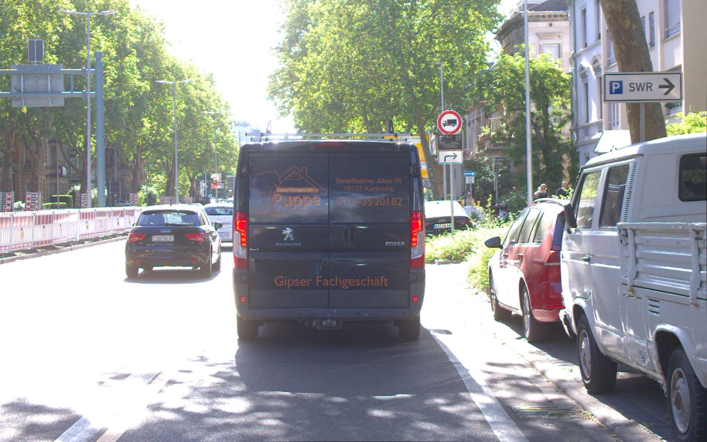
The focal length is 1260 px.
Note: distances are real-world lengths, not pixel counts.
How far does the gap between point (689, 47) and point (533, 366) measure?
35.6 metres

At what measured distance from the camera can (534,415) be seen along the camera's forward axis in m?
9.15

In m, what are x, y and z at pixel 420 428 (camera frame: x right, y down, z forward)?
(0.47, 1.42, 8.51)

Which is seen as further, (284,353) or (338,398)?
(284,353)

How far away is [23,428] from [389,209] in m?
5.24

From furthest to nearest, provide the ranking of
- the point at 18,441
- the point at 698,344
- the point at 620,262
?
the point at 620,262
the point at 18,441
the point at 698,344

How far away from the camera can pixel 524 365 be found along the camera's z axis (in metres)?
11.8

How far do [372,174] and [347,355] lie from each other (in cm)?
183

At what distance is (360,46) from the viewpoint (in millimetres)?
67262

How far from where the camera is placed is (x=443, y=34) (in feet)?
234

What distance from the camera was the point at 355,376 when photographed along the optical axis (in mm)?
11005

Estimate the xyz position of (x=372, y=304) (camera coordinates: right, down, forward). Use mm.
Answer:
(213, 884, 12762)

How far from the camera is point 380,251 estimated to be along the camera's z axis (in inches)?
503

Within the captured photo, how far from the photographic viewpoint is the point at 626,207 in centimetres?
869

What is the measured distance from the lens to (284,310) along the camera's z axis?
41.9 ft

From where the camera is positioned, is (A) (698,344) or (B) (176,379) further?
(B) (176,379)

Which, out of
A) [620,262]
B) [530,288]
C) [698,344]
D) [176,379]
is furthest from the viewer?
[530,288]

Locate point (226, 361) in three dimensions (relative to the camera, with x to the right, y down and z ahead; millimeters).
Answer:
(-1180, 1361, 11922)

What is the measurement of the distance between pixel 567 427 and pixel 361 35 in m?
59.1

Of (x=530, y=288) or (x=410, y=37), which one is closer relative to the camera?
(x=530, y=288)

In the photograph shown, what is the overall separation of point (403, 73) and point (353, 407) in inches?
2354

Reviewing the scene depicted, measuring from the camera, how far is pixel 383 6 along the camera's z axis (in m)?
64.9

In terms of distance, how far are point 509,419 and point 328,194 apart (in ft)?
14.4
